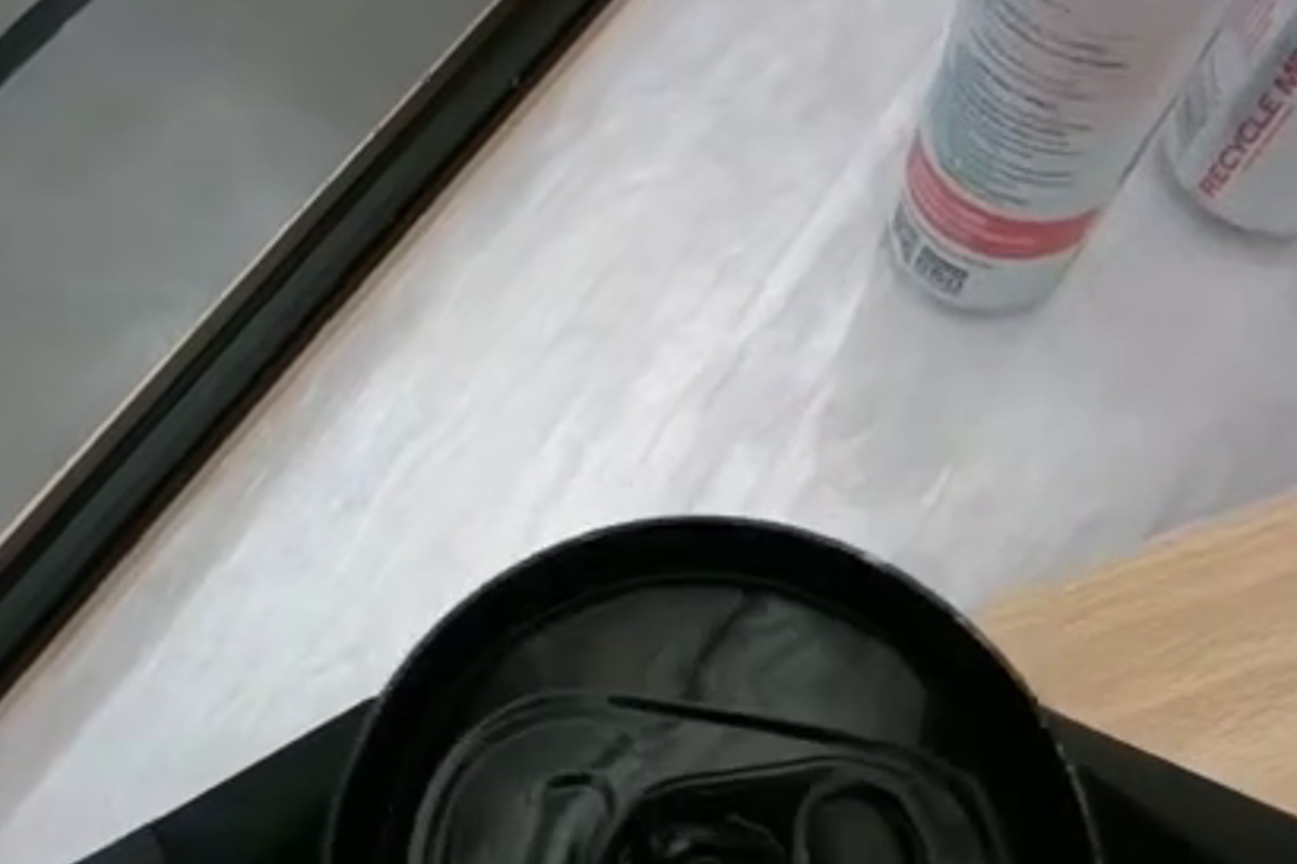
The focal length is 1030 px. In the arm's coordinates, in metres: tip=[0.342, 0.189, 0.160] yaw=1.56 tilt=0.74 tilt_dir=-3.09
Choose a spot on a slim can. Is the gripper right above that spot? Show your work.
Slim can: at (713, 821)
Going straight down, the gripper lands at: (686, 739)
Offset right in the image ≈ 0.001 m
Offset up in the image ≈ -0.014 m
Image right, in the arm's axes = (cos(yaw), sin(yaw)) = (cos(1.56), sin(1.56)) = (0.011, 1.000)
Image up, in the arm's axes = (-sin(yaw), cos(yaw)) = (-1.000, 0.011)
Move = offset right × image right + offset up × image up = 0.001 × (0.011, 1.000) + (-0.014) × (-1.000, 0.011) = (0.014, 0.001) m
New position = tip + move = (0.342, 0.189) + (0.014, 0.001) = (0.356, 0.190) m
Distance to move = √(0.014² + 0.001²) = 0.014 m
Lined up (within 0.02 m)? 0.014 < 0.02, so yes
